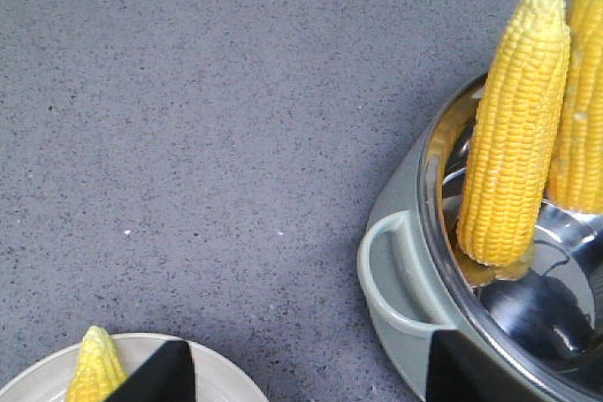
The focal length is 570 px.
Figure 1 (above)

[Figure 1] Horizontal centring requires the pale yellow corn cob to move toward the left.
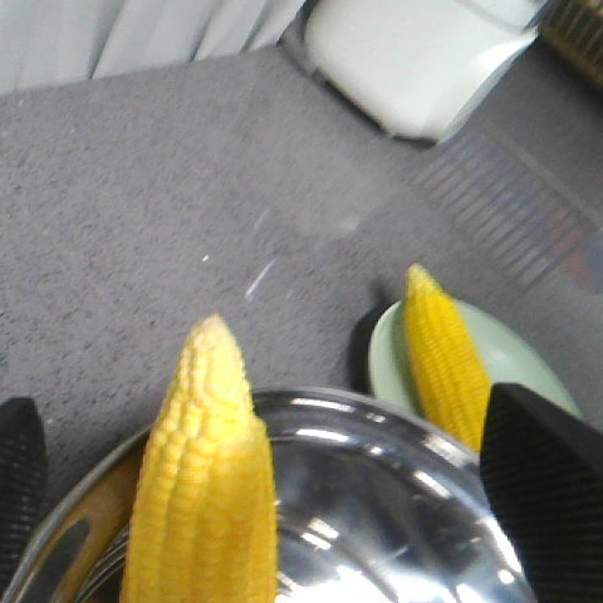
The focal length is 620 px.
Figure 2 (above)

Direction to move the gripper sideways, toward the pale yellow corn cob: left.
